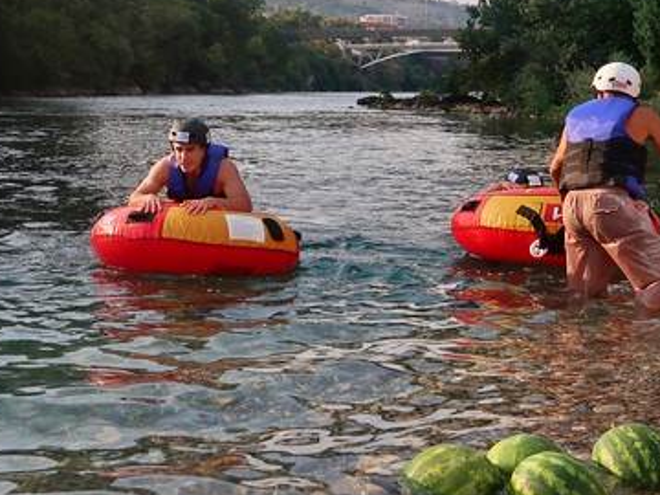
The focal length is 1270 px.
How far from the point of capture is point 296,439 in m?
5.22

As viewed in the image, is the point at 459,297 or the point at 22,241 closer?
the point at 459,297

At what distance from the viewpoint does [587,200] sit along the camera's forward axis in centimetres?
857

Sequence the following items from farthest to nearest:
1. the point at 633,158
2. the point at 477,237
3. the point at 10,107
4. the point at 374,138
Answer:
the point at 10,107
the point at 374,138
the point at 477,237
the point at 633,158

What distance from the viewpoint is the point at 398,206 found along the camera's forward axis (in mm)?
14490

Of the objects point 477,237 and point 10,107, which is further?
point 10,107

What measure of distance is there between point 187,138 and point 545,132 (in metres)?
22.5

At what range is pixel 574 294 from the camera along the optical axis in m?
9.00

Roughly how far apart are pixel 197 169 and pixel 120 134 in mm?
20520

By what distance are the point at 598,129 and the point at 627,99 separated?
0.29m

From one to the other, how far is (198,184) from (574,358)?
374cm

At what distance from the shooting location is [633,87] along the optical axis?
28.3 feet

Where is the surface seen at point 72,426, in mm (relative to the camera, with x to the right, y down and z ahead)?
(-1063, 744, 5223)

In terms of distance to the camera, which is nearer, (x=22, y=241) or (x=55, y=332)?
(x=55, y=332)

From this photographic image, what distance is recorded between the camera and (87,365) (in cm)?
630

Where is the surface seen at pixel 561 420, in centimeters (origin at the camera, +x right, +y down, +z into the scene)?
(97, 74, 573)

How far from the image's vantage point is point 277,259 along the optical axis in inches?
372

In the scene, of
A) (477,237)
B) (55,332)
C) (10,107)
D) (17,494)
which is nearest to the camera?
(17,494)

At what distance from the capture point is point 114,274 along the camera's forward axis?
9221 mm

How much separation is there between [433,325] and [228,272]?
6.60 feet

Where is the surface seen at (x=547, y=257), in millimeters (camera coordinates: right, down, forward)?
(1590, 64, 9855)

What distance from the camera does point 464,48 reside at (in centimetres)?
4386

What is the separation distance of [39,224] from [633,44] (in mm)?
23813
